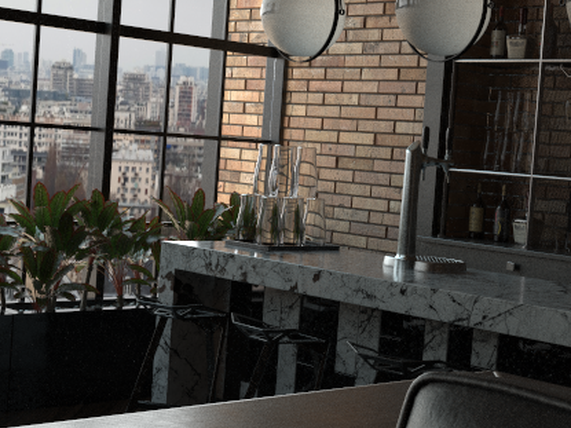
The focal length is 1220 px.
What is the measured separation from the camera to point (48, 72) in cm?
632

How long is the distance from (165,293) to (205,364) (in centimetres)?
35

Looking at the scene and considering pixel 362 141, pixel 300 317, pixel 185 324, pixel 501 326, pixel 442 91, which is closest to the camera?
pixel 501 326

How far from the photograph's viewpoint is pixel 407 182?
14.5ft

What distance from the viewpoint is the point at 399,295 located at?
3.98 metres

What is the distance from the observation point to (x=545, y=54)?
5.97 metres

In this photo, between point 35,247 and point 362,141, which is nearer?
point 35,247

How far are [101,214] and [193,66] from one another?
129cm

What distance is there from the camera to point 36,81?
6.27 m

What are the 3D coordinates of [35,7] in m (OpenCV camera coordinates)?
(-1.27, -1.05, 6.24)

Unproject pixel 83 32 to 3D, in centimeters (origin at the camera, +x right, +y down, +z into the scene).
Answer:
(-106, -95, 644)

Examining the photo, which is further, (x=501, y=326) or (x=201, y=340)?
(x=201, y=340)

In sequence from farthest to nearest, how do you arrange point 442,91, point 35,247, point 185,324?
point 442,91, point 35,247, point 185,324

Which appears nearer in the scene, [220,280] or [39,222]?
[220,280]

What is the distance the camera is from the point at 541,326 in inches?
140

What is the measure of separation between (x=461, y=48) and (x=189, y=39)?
2.88m

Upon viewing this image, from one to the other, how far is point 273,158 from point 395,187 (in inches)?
70.3

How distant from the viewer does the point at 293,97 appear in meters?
7.25

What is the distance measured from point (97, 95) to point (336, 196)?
1.47m

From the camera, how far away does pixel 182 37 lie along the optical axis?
685cm

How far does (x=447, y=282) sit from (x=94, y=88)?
3035 mm

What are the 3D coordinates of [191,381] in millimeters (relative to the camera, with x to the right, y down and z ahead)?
(-380, 684, 4990)

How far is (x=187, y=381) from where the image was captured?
498 cm
